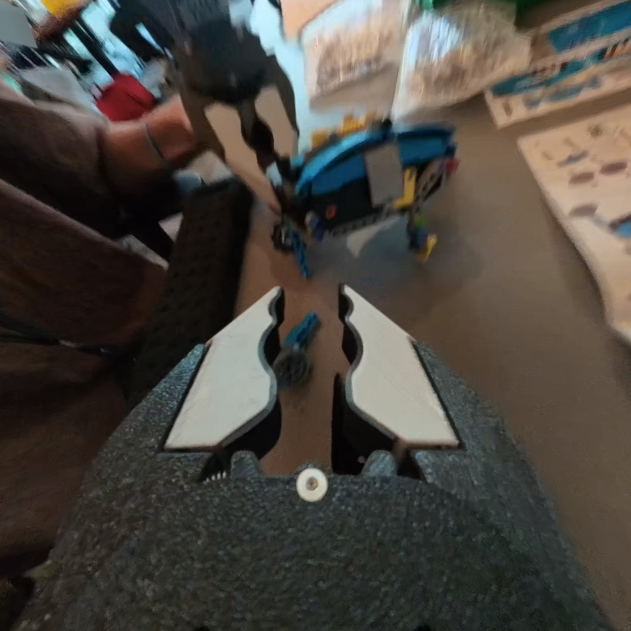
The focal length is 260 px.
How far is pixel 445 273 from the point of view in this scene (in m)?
0.22

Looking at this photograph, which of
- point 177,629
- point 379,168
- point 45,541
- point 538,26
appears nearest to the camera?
point 177,629

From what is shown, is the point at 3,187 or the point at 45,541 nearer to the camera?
the point at 45,541

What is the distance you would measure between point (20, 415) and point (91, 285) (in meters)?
0.15

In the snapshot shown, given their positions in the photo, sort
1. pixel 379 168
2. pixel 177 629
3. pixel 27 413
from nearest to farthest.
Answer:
pixel 177 629 → pixel 379 168 → pixel 27 413

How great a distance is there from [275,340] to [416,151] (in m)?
0.16

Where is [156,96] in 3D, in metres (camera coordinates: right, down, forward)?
(-1.510, -2.080, 2.510)

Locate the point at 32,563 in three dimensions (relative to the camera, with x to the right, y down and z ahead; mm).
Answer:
(-244, 214, 228)

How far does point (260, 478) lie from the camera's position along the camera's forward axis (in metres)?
0.05

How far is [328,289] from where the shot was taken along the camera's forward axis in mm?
256

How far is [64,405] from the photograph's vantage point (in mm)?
282

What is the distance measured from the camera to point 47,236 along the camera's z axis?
0.30 m

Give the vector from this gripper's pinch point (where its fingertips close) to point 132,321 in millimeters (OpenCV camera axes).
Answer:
(-239, 23, 195)

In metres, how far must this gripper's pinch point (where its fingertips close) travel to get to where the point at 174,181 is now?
0.40

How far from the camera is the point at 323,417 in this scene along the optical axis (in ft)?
0.69

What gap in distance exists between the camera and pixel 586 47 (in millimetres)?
258

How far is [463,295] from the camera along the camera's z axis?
210mm

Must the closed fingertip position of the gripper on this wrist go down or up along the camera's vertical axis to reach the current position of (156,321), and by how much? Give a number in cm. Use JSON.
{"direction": "down", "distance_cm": 2.1}

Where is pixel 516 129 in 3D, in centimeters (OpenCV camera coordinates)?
(19.0, -17.5, 25.0)

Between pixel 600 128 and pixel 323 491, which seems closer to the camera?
pixel 323 491

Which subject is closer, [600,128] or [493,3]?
[600,128]

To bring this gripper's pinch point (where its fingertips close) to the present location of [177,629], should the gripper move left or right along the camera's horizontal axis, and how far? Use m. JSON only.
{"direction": "left", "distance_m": 0.018}

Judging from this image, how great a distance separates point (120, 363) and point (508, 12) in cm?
57.3

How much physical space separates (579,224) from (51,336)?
0.49 meters

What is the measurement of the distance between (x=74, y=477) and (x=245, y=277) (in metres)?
0.26

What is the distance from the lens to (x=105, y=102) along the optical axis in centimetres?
234.0

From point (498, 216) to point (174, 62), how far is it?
29.4 cm
